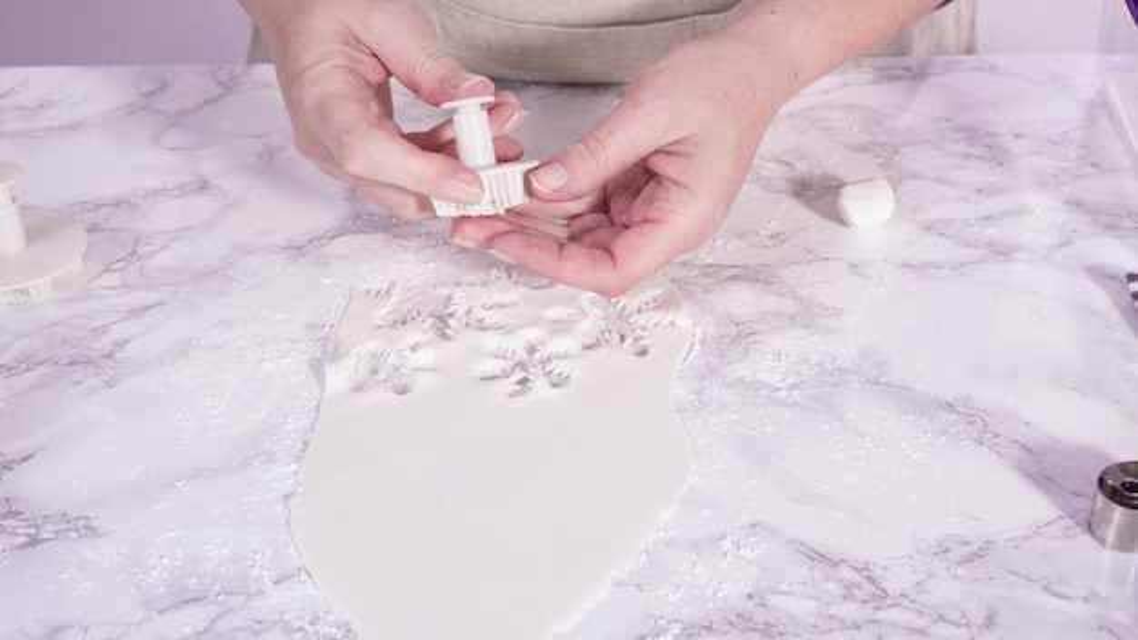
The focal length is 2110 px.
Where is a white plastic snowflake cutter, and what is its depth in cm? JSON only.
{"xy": [482, 164], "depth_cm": 86.9}
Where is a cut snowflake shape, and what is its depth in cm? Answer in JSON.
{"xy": [529, 362], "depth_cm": 87.9}
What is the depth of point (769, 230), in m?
0.954
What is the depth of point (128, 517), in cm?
81.0
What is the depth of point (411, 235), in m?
0.966
